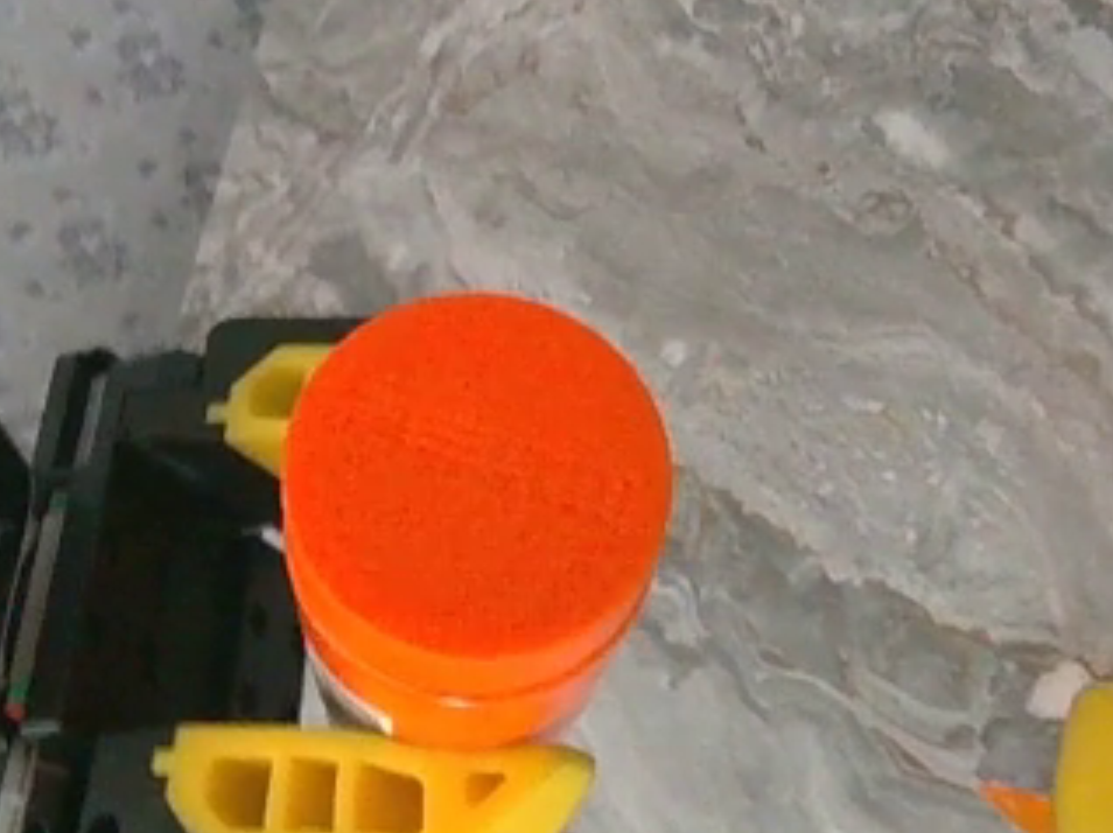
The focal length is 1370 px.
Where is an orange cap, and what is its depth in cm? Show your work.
Pixel: (474, 453)
Opposite edges: (462, 294), (491, 696)
Apparent size = √((491 − 462)² + (696 − 294)²) = 403 px
Real size ≈ 5.2 cm
Distance from the camera = focal length × real size ÷ apparent size = 1370 × 5.2 ÷ 403 = 17.7 cm
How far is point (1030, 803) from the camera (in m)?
0.33
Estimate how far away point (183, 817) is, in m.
0.21
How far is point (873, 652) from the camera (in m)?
0.41
